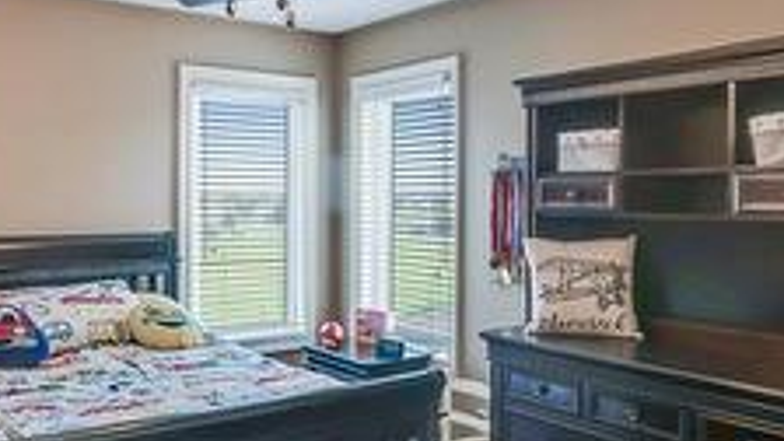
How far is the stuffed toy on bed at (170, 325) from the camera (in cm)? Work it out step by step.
Opposite edges: (126, 331), (204, 331)
Actual size ~ 34.9 cm
Apparent size = 204 - 126 = 78 px
Focal length ~ 810 px
Depth = focal length * actual size / apparent size = 810 * 34.9 / 78 = 362.4 cm
